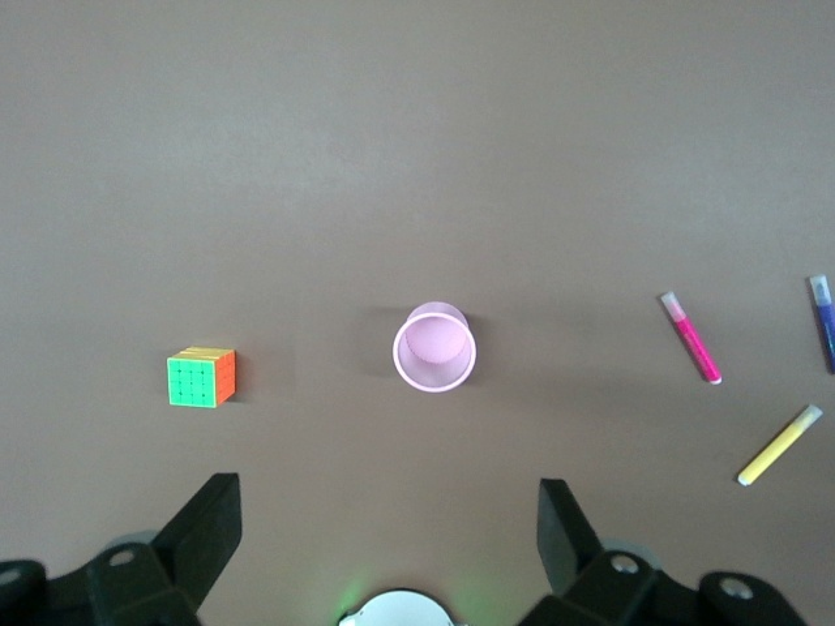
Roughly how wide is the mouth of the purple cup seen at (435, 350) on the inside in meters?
Around 0.081 m.
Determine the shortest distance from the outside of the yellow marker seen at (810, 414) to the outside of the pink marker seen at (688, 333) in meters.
Around 0.109 m.
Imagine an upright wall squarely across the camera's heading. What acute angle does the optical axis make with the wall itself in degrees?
Around 10°.
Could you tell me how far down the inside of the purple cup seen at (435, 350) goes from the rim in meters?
Around 0.090 m.
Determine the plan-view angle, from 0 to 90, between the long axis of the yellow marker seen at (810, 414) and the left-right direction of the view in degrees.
Around 51°.
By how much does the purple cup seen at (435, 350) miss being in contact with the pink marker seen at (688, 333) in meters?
Around 0.234 m.
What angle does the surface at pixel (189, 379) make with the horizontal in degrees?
Around 1°.
